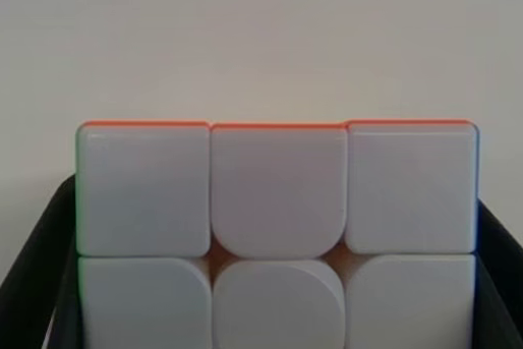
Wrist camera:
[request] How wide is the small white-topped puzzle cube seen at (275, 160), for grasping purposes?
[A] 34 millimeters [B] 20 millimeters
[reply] B
